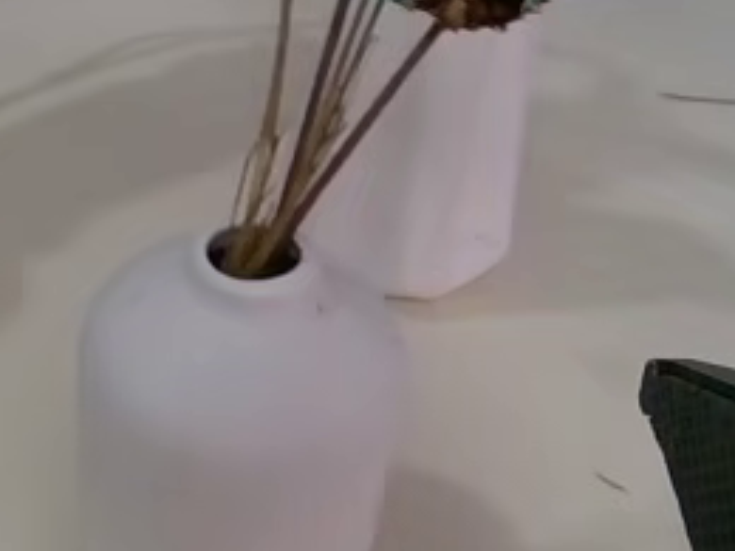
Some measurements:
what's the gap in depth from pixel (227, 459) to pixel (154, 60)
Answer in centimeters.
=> 25.8
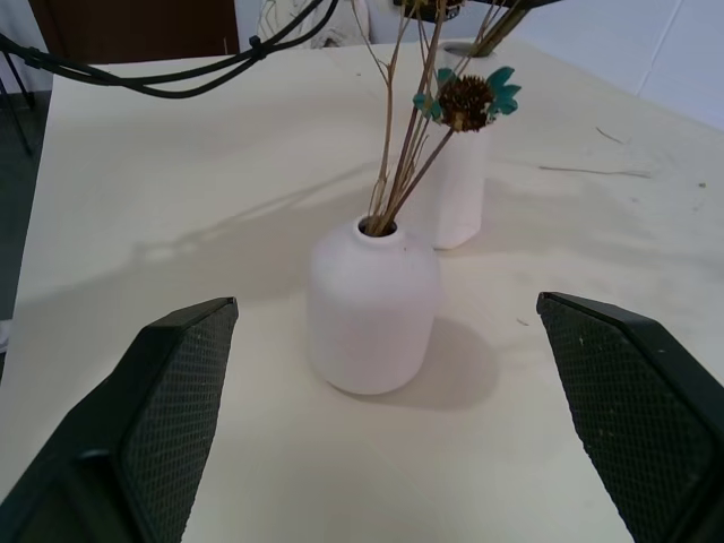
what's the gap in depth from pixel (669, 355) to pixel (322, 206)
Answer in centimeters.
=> 33.5
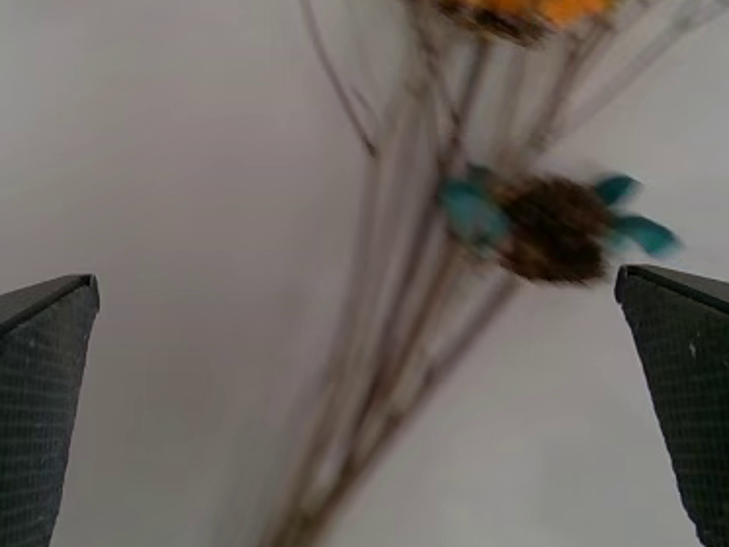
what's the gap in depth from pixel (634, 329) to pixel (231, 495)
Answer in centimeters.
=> 4.2
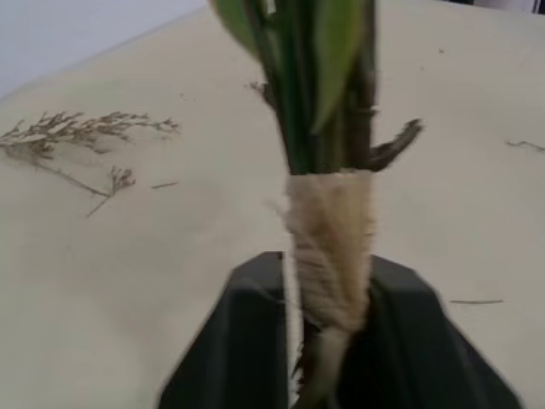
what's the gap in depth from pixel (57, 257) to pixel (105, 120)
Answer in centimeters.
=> 13.8
